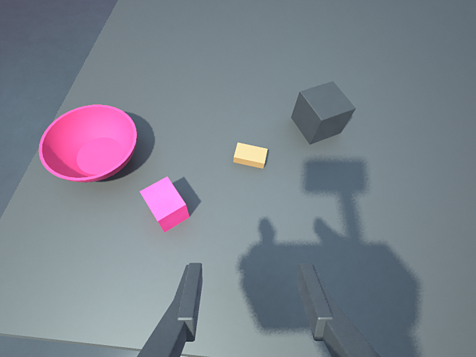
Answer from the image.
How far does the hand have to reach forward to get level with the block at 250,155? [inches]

Looks like 8.2 inches.

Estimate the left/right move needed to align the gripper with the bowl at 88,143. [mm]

182 millimetres to the left, more or less.

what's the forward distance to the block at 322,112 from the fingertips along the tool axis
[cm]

The block at 322,112 is 21.7 centimetres ahead.

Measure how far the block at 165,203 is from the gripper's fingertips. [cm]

Estimated at 15.7 centimetres.

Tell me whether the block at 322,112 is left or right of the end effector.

That's right.

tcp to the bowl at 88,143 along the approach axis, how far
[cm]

The bowl at 88,143 is 22.3 centimetres ahead.

